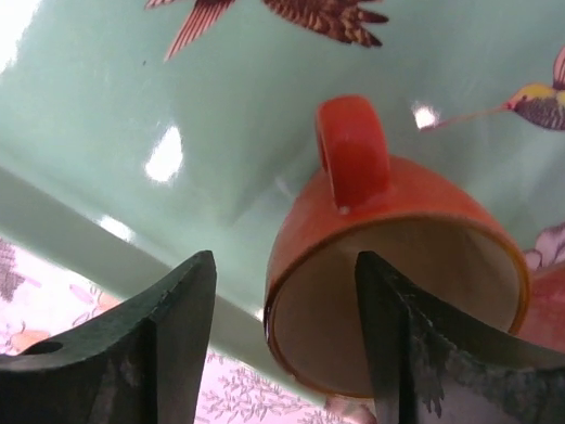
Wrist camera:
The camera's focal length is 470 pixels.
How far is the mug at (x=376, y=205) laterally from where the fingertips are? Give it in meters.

Right: 0.020 meters

